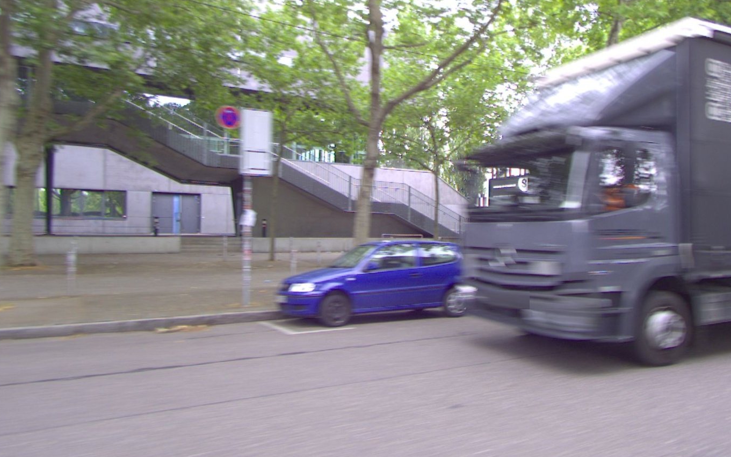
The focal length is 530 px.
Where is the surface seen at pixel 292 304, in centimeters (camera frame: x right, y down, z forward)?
(-119, 119, 870)

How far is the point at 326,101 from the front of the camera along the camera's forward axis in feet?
57.7

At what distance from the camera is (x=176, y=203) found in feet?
116

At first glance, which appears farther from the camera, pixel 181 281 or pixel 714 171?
pixel 181 281

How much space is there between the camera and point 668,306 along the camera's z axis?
600cm

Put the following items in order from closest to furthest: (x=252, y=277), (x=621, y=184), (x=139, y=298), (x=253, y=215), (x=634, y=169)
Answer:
(x=621, y=184) < (x=634, y=169) < (x=139, y=298) < (x=252, y=277) < (x=253, y=215)

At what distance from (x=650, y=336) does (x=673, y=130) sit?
8.94 feet

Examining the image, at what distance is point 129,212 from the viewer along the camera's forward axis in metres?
33.7

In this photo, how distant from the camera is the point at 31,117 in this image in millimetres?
15314

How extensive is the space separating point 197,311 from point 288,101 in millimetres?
13210

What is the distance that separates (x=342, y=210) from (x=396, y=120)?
25.6ft

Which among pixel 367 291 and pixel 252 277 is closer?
pixel 367 291

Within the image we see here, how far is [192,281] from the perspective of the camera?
12923 mm

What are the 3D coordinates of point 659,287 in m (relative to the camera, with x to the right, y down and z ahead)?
(3.33, 0.64, 5.90)

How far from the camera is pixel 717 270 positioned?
6.13 m

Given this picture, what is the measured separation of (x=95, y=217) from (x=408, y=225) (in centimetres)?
1908

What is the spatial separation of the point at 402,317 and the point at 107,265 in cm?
1094

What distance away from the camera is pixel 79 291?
11119mm

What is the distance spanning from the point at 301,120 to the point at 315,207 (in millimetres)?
8482

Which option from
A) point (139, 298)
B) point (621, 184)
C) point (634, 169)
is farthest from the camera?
point (139, 298)

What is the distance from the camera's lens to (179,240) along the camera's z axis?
2443 cm

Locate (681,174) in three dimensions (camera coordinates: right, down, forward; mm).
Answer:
(3709, -606, 6081)

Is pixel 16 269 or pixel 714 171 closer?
pixel 714 171
